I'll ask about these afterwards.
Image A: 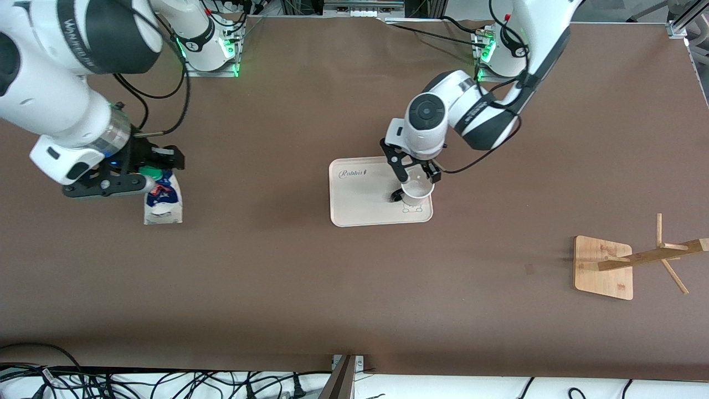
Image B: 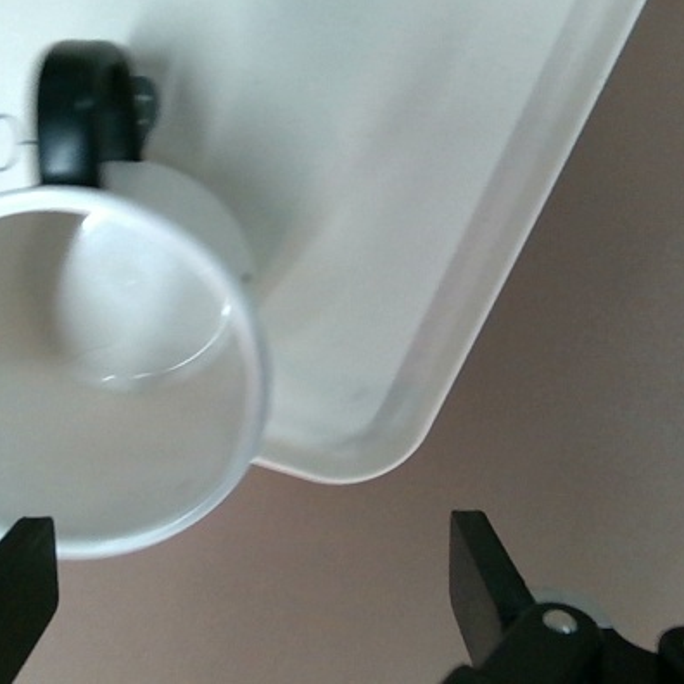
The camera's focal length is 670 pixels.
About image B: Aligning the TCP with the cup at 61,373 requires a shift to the left.
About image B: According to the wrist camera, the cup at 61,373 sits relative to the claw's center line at 2.7 centimeters up.
